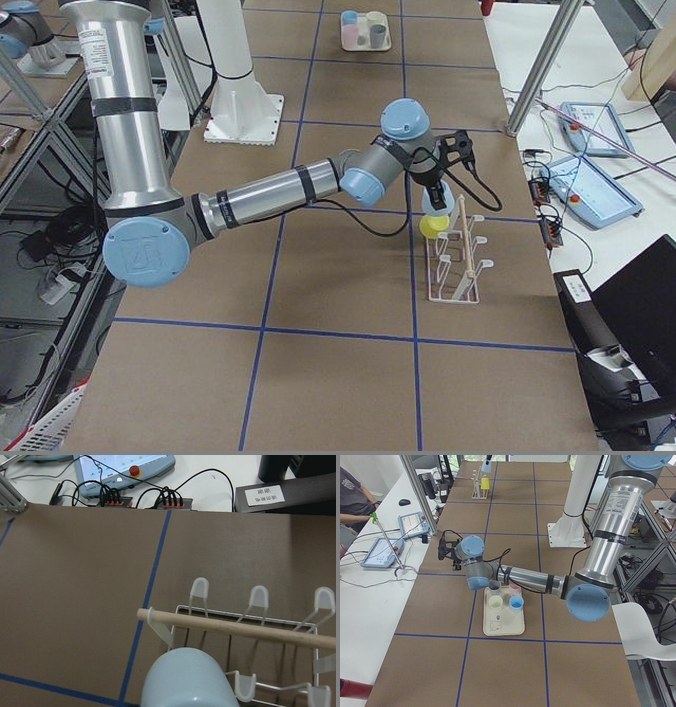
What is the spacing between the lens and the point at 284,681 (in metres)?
0.379

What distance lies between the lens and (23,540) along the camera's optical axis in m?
0.595

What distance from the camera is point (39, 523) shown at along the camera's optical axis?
1.999 feet

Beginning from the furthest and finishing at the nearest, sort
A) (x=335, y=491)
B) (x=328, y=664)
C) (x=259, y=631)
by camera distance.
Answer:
(x=335, y=491) > (x=328, y=664) > (x=259, y=631)

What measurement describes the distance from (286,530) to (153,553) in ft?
0.879

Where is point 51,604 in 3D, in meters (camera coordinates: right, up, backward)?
(-0.237, -0.049, -0.509)

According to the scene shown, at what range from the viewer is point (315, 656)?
0.382m

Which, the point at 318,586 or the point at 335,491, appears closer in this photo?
the point at 318,586

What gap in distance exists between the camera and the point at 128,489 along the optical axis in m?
0.745

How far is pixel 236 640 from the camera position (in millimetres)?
414

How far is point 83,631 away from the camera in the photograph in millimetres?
472

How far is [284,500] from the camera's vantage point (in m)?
0.558

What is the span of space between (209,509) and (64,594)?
0.420 m

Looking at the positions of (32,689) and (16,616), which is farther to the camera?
(16,616)

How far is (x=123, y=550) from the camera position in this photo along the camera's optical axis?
53.4 centimetres

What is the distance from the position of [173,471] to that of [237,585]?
0.462m

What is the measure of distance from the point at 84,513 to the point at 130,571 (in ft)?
0.681

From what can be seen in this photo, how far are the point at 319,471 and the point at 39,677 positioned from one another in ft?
2.150

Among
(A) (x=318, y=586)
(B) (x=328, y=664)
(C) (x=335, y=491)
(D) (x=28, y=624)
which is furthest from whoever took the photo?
(C) (x=335, y=491)

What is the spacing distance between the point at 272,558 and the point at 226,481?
0.330 m

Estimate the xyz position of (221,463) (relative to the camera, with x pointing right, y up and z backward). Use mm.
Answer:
(155, 343, -730)

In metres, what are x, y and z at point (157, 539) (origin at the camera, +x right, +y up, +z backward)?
(-0.022, 0.088, -0.531)

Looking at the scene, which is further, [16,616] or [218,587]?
[16,616]
